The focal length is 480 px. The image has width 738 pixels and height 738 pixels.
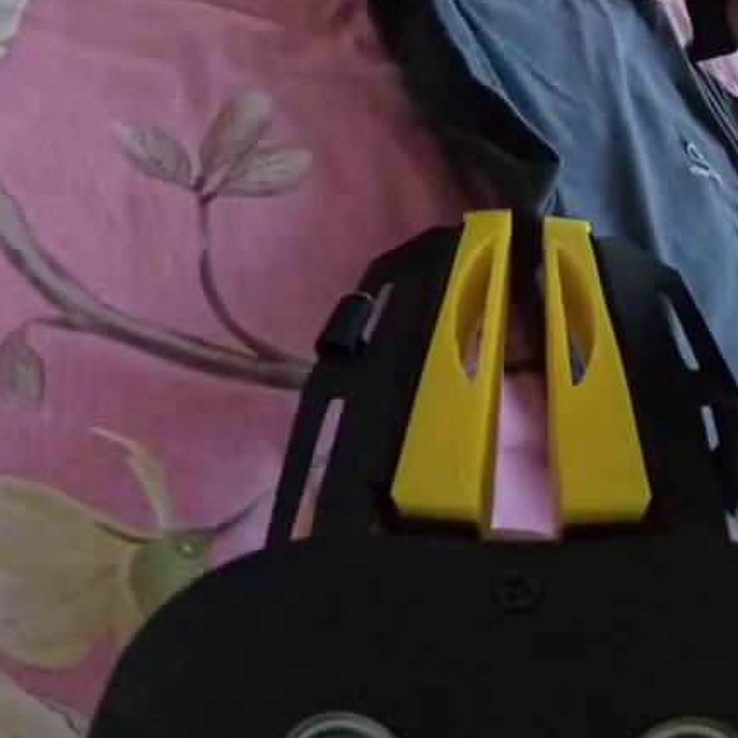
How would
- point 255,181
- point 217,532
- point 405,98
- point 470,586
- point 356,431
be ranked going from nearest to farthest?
point 470,586 < point 356,431 < point 217,532 < point 255,181 < point 405,98

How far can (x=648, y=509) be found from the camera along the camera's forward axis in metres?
0.062

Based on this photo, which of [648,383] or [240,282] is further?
[240,282]

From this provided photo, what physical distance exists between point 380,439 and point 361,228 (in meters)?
0.107

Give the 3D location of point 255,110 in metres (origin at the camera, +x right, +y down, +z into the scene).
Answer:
(-0.049, -0.092, 0.167)

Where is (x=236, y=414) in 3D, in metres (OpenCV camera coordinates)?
(-0.037, 0.013, 0.137)

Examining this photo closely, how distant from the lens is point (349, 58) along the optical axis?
7.51 inches

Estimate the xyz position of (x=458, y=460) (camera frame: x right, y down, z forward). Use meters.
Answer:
(0.013, 0.014, 0.073)

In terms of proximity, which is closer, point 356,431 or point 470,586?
point 470,586

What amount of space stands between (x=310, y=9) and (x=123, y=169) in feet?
0.416

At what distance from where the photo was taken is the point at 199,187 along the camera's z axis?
0.151m

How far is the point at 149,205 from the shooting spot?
143 mm

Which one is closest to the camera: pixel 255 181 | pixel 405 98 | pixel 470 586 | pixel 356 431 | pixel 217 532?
pixel 470 586

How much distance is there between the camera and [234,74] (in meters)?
0.169

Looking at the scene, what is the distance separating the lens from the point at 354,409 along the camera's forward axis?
0.082m

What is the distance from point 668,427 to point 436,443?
36 millimetres

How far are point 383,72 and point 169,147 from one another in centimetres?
10.6

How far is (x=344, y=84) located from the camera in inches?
7.29

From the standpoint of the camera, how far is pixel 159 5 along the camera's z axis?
0.166m

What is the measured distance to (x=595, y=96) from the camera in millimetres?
248

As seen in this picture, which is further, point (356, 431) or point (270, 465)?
point (270, 465)

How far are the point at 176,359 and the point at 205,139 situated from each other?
78 millimetres

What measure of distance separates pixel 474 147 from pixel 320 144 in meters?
0.063
